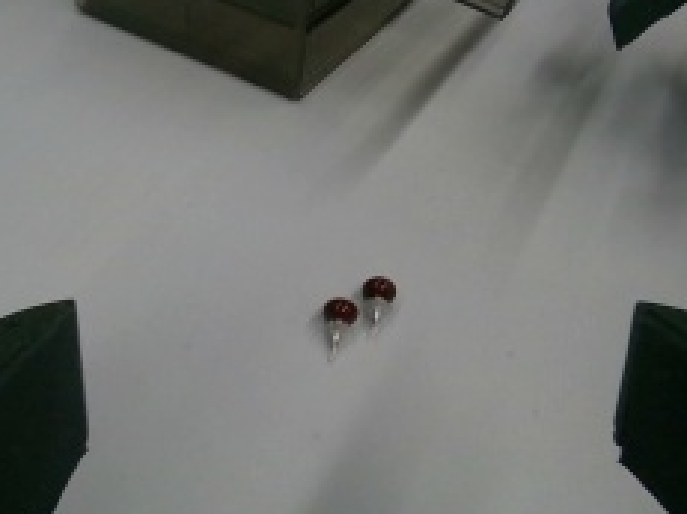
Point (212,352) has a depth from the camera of 0.202 m.
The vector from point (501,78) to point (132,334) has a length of 0.235 m.
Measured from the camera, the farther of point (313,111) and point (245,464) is point (313,111).
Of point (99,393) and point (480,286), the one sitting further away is point (480,286).
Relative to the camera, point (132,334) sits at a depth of 0.201 m.
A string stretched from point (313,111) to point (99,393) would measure 0.166 m.
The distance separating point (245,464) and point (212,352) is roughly 0.040 m.
